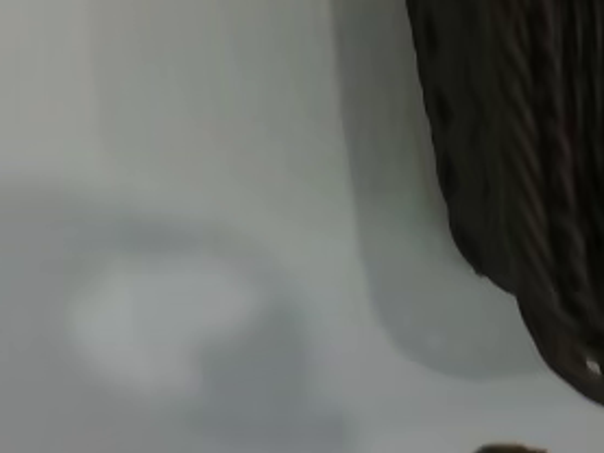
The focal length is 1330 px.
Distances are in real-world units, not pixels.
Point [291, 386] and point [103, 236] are 68 millimeters apart.
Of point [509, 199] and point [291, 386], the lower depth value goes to point [509, 199].
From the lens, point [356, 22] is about 387 millimeters away.
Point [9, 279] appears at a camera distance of 365 millimeters.
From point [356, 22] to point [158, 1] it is 57 millimeters.
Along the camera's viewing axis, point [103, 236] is 370 millimeters out.
